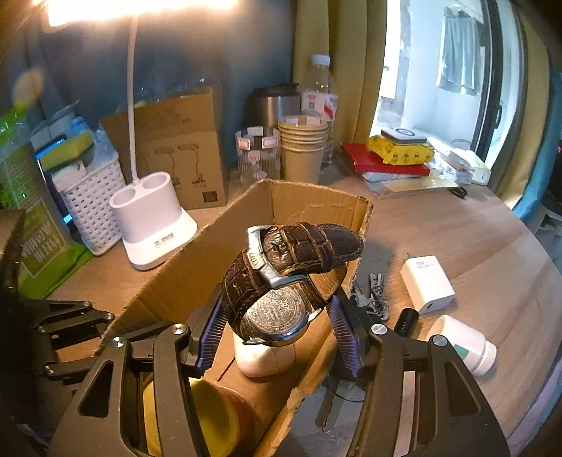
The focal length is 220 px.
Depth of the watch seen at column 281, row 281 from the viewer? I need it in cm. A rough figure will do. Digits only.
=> 7
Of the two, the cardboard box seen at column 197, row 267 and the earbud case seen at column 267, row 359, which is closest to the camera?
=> earbud case
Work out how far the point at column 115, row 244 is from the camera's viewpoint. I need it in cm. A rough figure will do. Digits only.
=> 26
